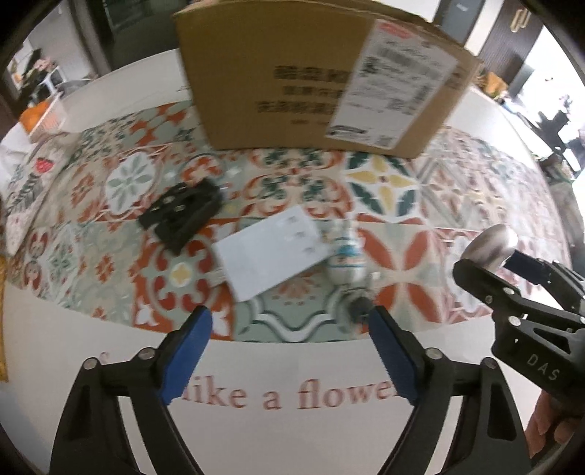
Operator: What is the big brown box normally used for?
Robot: Storing or shipping things
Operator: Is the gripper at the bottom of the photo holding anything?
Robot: No, its two black fingers are open with nothing between them.
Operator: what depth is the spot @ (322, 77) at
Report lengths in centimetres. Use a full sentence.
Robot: Seen from the camera, the spot @ (322, 77) lies at a depth of 13.0 cm.
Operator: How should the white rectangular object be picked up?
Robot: Grip it gently by opposite edges
